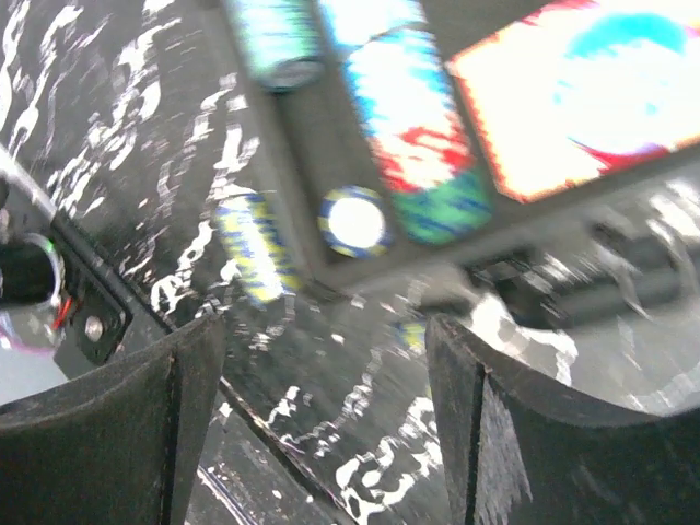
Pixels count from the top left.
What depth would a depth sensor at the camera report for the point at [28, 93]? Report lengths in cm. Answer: about 42.2 cm
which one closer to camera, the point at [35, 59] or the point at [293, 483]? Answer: the point at [293, 483]
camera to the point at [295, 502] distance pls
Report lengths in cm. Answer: about 35.5 cm
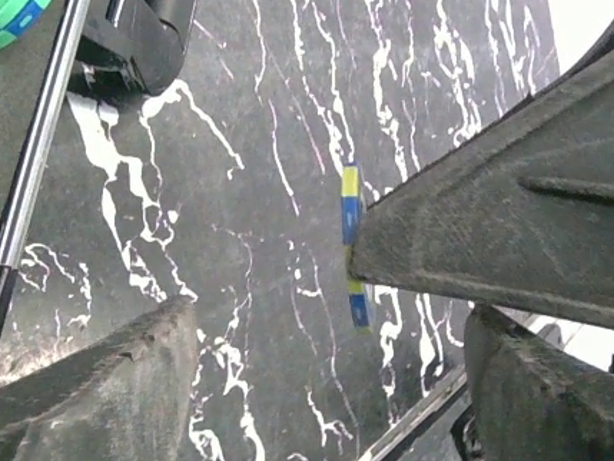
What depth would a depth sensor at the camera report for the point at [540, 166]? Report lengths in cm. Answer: about 11.4 cm
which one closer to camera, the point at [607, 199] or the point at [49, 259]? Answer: the point at [607, 199]
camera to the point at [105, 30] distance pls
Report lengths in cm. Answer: about 16.4 cm
